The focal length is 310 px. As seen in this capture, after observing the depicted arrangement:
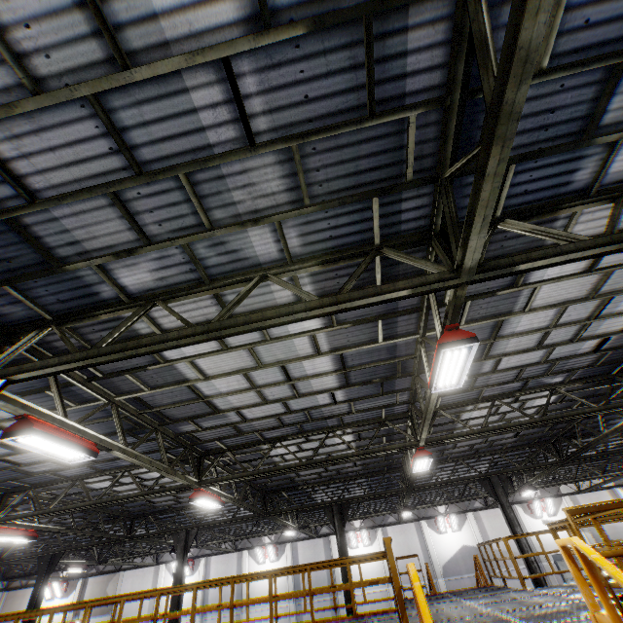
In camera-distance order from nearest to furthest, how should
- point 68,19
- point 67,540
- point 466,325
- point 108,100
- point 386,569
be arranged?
point 68,19 < point 108,100 < point 466,325 < point 67,540 < point 386,569

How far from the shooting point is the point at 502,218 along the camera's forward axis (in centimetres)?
480

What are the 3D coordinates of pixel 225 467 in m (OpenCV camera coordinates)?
(-3.54, 6.43, 12.81)

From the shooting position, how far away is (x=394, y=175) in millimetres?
4246

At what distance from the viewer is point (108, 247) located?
4.55m

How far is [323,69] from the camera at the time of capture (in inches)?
129

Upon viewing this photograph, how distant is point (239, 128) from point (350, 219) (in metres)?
1.93

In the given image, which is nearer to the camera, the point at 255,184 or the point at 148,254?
the point at 255,184

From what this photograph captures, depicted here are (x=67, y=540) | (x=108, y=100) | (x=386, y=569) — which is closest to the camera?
(x=108, y=100)

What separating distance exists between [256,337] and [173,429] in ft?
17.4

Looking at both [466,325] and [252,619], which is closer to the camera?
[466,325]

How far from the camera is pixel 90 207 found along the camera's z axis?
13.4 feet

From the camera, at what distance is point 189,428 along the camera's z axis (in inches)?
380

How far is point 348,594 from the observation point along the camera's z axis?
13633mm

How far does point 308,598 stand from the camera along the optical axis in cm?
2536

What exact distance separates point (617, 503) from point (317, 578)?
2935 cm

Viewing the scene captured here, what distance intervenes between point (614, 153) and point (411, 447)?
343 inches

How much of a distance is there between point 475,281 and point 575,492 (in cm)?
3371

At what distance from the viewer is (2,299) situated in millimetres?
5023

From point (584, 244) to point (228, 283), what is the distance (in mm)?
5173

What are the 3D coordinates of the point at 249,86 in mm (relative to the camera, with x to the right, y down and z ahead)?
(-655, -2386, 3299)

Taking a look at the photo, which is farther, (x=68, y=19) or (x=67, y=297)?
(x=67, y=297)

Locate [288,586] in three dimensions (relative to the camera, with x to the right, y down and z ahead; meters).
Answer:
(-1.90, 22.84, 25.88)
